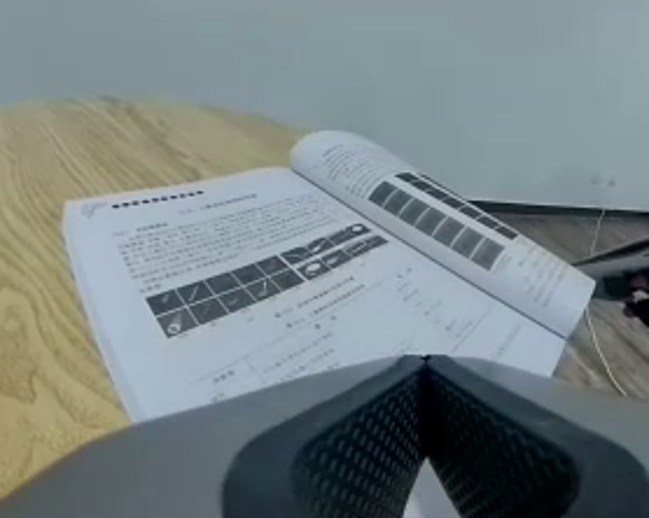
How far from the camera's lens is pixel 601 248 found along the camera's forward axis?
197.1 cm

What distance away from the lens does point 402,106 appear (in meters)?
1.62

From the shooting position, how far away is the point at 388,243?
0.23 meters

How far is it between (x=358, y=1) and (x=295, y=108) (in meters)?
0.56

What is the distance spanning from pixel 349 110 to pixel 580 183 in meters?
1.94

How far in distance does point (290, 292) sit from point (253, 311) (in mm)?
22

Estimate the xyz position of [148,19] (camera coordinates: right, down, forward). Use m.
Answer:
(-0.766, -0.909, 1.217)

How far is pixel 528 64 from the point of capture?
156.1 cm

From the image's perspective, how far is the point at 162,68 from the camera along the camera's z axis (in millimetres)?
1346

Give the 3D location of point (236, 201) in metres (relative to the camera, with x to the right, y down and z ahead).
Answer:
(-0.062, -0.039, 0.251)

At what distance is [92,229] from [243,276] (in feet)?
0.32

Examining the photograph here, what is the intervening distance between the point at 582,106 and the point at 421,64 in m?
1.29

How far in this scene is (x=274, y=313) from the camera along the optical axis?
0.558 ft

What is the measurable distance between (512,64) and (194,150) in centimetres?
191.0

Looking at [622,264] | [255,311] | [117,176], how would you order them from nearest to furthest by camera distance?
1. [255,311]
2. [622,264]
3. [117,176]

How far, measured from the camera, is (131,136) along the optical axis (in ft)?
1.15

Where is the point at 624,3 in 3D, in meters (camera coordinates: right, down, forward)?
(1.895, -1.657, 1.364)

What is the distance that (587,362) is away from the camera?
109.5cm

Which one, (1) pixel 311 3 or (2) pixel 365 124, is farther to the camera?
(2) pixel 365 124

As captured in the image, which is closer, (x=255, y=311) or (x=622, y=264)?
(x=255, y=311)

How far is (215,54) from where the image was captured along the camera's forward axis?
134.9cm

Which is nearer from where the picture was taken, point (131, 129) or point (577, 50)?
point (131, 129)

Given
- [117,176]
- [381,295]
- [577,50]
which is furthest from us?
[577,50]
